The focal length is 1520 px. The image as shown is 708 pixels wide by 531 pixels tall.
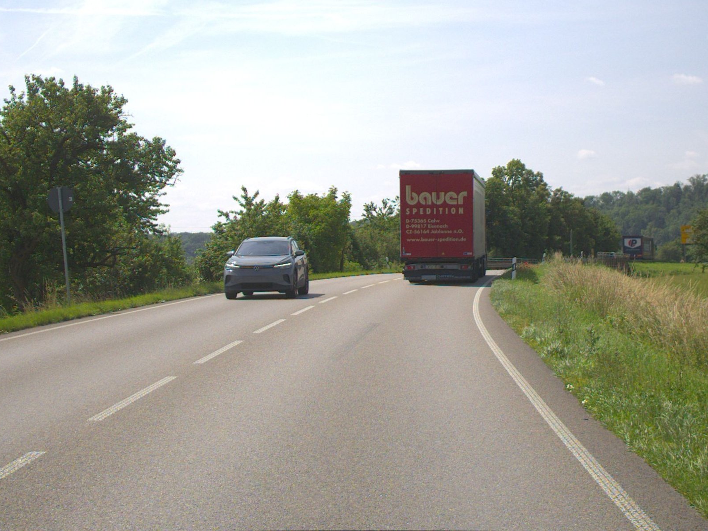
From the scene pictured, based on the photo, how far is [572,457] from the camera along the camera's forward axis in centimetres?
1058

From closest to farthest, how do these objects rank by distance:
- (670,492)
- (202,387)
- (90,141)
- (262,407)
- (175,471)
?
(670,492), (175,471), (262,407), (202,387), (90,141)

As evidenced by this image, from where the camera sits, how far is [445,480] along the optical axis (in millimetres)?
9519

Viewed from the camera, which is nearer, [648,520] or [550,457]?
[648,520]

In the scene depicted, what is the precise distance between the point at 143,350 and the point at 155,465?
10161mm

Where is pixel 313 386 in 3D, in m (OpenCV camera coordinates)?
(-0.42, 1.22, 15.46)

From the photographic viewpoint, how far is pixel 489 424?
12458mm

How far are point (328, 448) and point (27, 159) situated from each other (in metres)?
34.8

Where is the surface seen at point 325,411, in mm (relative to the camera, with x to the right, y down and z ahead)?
(-246, 1260, 13137)

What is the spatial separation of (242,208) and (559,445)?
63355mm

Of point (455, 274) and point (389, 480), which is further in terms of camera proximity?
point (455, 274)

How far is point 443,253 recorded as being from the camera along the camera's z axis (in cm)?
5143

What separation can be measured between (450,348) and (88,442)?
9.77 metres

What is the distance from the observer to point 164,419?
41.2 feet

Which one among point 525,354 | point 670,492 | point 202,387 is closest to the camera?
point 670,492

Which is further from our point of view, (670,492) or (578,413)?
(578,413)

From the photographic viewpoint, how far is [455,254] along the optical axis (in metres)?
51.1

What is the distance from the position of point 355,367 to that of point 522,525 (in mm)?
9724

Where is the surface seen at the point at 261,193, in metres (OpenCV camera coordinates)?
(-4.50, -3.49, 74.01)

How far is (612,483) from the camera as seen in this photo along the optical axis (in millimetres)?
9466

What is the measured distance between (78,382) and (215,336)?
748 cm

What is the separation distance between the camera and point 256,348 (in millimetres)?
20216

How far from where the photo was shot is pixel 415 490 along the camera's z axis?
9.17 m
